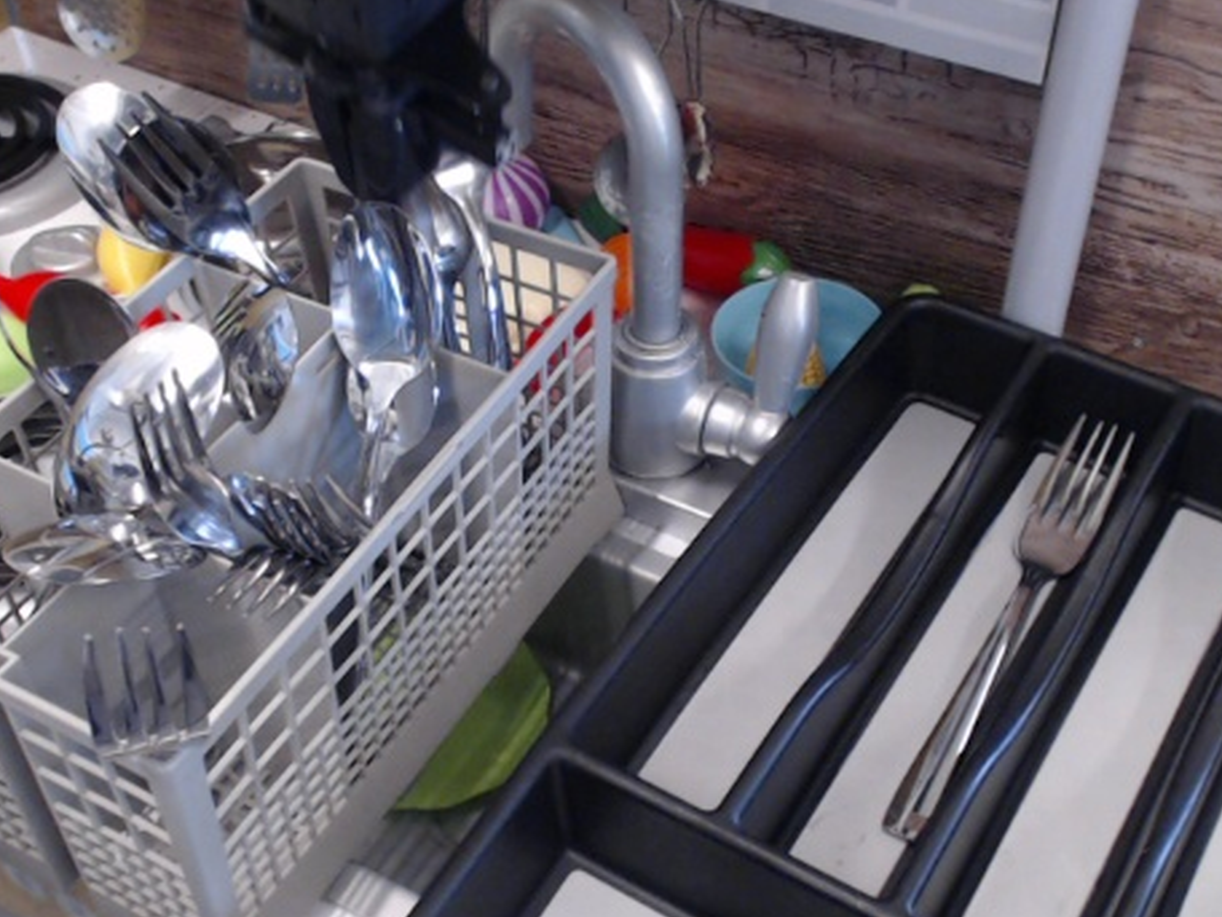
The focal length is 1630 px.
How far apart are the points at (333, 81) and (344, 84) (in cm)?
0.6
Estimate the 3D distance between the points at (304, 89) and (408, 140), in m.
0.037
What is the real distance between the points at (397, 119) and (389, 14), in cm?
3.4
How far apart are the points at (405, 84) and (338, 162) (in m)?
0.050
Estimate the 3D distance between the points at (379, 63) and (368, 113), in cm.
2.1
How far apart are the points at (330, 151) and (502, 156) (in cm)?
6.7
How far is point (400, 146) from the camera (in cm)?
50.3
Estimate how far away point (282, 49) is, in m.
0.515
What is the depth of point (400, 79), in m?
0.493
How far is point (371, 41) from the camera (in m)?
0.474
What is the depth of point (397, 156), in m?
0.507
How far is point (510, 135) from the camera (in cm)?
49.4
